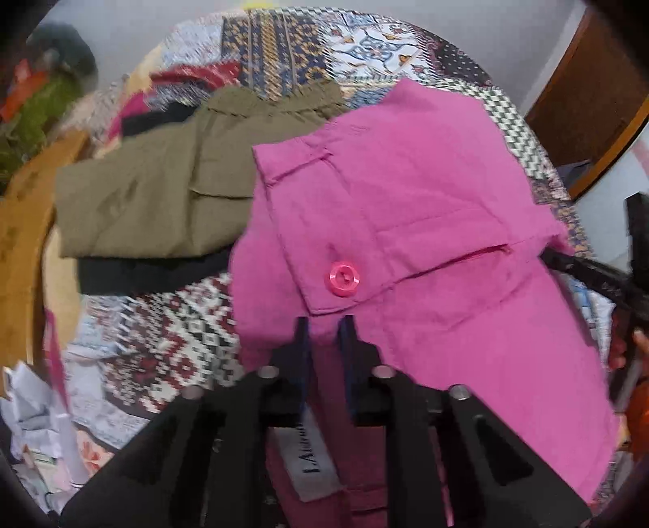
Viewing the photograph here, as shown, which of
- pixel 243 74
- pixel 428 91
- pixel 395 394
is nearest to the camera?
pixel 395 394

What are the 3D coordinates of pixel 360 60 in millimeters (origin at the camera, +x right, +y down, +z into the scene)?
(62, -363, 341)

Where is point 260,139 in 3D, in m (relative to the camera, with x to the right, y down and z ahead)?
(-0.062, -0.116, 0.212)

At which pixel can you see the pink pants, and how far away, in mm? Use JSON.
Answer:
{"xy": [426, 211], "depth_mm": 132}

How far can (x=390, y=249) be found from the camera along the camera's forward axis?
0.411 ft

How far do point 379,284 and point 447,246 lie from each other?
1.82 inches

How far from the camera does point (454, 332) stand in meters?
0.118

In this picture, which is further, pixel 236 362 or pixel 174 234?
pixel 174 234

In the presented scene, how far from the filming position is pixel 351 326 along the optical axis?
0.105m

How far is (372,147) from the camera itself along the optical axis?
5.99 inches

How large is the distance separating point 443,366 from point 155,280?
0.718ft

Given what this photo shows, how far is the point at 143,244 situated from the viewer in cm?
16.3

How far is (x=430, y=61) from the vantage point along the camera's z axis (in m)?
0.334

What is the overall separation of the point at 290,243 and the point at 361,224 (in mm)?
38

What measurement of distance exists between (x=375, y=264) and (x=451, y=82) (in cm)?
42.0

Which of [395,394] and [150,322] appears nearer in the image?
[395,394]

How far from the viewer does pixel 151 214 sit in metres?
0.173

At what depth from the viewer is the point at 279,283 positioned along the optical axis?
0.124m
